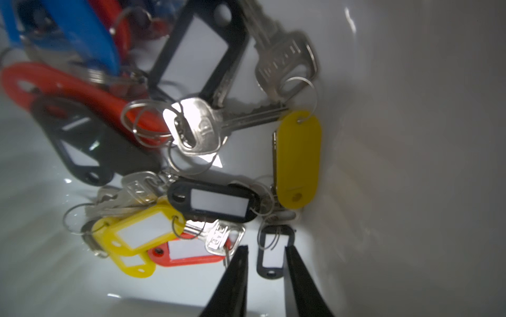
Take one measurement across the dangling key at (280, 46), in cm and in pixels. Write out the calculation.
True size ≈ 2.0 cm
Edges: (257, 52), (308, 40)
Size in the image = √((308 − 257)² + (52 − 40)²) = 52 px
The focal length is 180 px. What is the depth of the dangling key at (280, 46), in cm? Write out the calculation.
Distance = focal length × true size / size in the image = 180 × 2.0 / 52 = 6.9 cm
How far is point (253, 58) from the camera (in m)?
0.072
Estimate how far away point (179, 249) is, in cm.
11.1
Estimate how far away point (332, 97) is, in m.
0.078
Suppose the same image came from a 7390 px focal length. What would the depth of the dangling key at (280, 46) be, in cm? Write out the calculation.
Distance = focal length × true size / size in the image = 7390 × 2.0 / 52 = 284.2 cm
